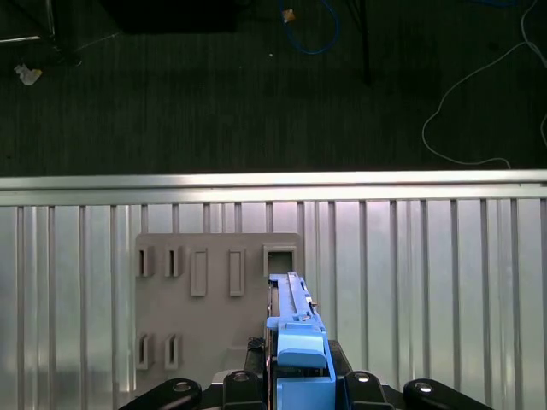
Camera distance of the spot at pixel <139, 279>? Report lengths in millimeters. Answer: Looks like 418 mm.
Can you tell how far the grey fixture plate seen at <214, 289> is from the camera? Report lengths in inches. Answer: Looks like 16.4 in.
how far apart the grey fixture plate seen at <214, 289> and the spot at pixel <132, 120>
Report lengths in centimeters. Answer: It comes to 104.1 cm.
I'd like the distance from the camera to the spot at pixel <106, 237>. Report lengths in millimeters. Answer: The depth is 427 mm.
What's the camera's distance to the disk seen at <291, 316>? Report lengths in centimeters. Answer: Around 14.9 cm.
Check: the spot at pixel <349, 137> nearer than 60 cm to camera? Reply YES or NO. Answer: NO.
